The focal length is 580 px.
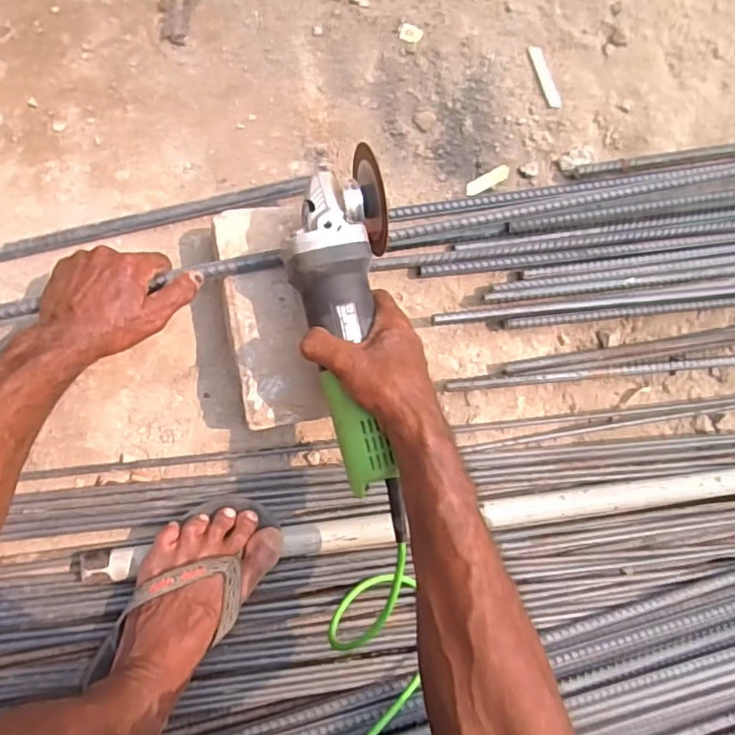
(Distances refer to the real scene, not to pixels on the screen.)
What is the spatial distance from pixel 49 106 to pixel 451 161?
43.8cm

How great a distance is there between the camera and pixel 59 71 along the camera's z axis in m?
0.614

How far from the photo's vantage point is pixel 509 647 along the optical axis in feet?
1.152

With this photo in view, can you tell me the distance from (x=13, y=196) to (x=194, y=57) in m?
0.242

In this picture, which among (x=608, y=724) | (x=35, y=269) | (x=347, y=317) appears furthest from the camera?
(x=608, y=724)

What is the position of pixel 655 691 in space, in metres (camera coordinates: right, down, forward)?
(0.334, 0.375, 0.670)

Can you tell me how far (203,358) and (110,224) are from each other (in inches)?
6.37

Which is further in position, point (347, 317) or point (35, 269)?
point (35, 269)

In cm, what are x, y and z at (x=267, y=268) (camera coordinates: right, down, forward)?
(-9.6, -9.5, 55.6)

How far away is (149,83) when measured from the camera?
2.055 ft

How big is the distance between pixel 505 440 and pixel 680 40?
0.519m

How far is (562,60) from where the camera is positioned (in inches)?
26.50

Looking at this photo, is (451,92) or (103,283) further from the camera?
(451,92)

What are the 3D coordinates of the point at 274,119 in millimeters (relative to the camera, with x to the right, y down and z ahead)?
(-102, -271, 633)

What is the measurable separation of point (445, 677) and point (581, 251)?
499 millimetres

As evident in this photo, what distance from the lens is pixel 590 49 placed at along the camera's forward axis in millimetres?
673

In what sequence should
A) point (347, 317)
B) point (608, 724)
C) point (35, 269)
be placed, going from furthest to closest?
point (608, 724), point (35, 269), point (347, 317)

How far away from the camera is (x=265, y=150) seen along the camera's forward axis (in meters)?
0.630

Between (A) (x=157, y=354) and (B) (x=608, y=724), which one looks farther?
(B) (x=608, y=724)

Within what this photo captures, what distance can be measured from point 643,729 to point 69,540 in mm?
675

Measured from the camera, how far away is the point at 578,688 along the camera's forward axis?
638 mm

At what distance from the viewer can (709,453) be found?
72.3cm

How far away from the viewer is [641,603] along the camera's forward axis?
66.4cm
